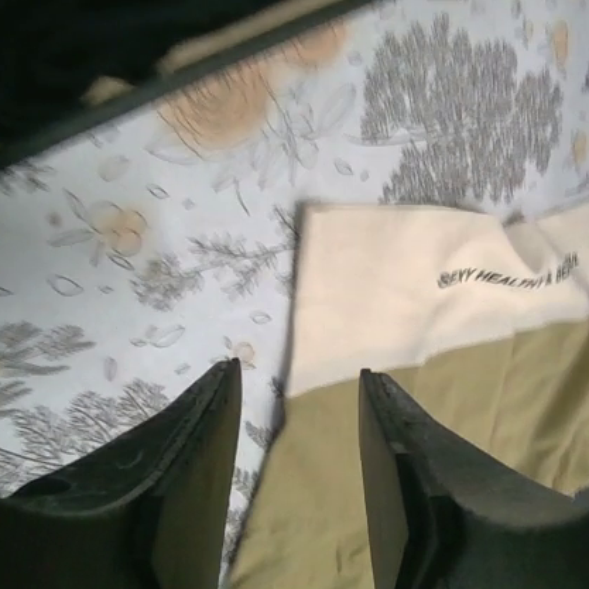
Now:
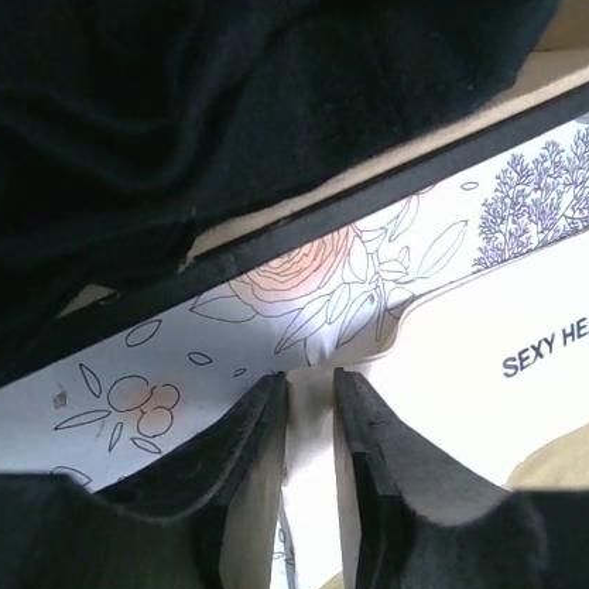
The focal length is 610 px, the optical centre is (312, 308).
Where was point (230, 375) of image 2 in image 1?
[183, 207]
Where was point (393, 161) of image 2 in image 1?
[296, 8]
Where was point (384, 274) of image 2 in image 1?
[295, 131]
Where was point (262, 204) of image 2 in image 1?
[212, 29]
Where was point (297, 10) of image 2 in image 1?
out of view
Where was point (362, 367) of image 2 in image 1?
[282, 206]
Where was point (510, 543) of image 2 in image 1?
on the gripper
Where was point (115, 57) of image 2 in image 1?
out of view
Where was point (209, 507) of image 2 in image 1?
on the gripper
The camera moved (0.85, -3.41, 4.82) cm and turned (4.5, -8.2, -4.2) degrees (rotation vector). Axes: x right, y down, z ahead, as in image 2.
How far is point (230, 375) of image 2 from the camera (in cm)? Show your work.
Same point in image 1: (183, 207)
Lens distortion: small
With the camera's turn undone = (183, 207) rotated by (-4.5, 8.2, 4.2) degrees = (279, 251)
Parallax in y = 251 - 375 = -124 px
Pixels from centre = 251 - 308 = -57 px
Depth = (focal length * move down - pixels from centre * move ahead) / parallax = (610 * (-3.41) - (-57) * 4.82) / (-124) = (-2080.1 - (-274.74)) / (-124) = -1805.36 / (-124) = 14.6 cm
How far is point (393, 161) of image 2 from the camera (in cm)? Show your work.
Same point in image 1: (296, 8)
Lens distortion: small
With the camera's turn undone = (296, 8) rotated by (-4.5, 8.2, 4.2) degrees = (402, 66)
Parallax in y = 66 - 161 = -95 px
Pixels from centre = 66 - 308 = -242 px
Depth = (focal length * move down - pixels from centre * move ahead) / parallax = (610 * (-3.41) - (-242) * 4.82) / (-95) = (-2080.1 - (-1166.44)) / (-95) = -913.66 / (-95) = 9.6 cm
